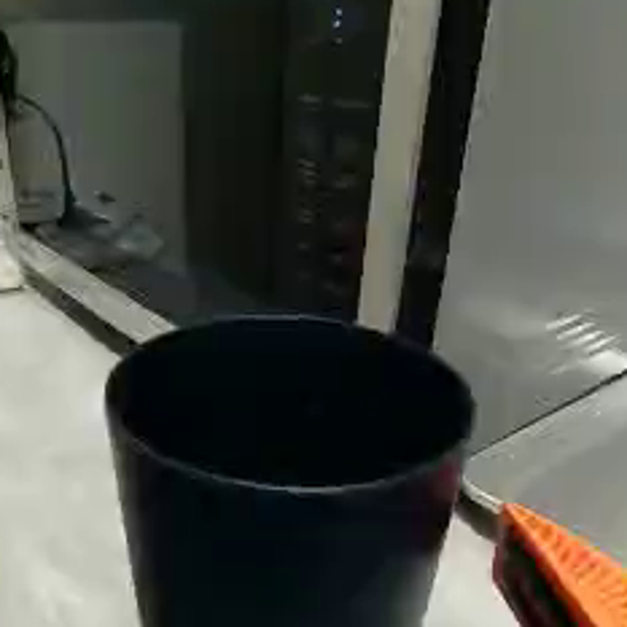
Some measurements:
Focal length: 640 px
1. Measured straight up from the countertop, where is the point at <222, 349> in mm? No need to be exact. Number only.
161
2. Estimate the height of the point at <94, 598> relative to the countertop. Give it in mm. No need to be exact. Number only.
0
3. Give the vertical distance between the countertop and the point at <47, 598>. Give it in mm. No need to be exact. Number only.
0
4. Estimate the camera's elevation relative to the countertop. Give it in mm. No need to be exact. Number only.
245
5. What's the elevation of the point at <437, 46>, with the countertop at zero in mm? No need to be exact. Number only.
241
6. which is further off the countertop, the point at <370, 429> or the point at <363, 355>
point at <363, 355>
